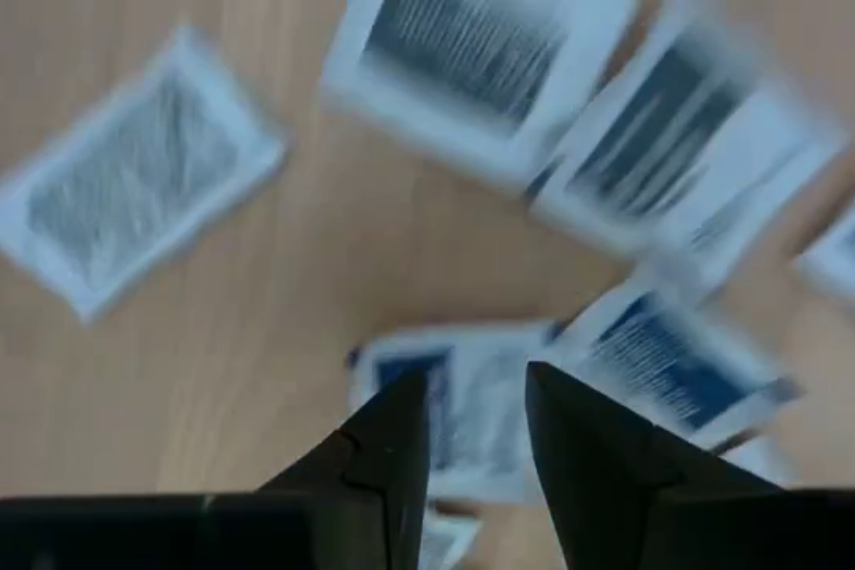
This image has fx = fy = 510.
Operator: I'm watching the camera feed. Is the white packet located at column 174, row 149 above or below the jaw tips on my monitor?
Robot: above
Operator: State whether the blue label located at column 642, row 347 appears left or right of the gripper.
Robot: right
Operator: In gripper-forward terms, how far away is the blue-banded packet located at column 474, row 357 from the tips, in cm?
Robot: 1.7
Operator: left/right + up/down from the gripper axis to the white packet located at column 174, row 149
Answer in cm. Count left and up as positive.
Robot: (6.4, 4.6)
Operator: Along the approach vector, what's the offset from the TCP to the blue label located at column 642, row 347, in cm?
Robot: 1.8
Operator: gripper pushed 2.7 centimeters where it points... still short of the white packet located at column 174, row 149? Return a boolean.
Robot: false
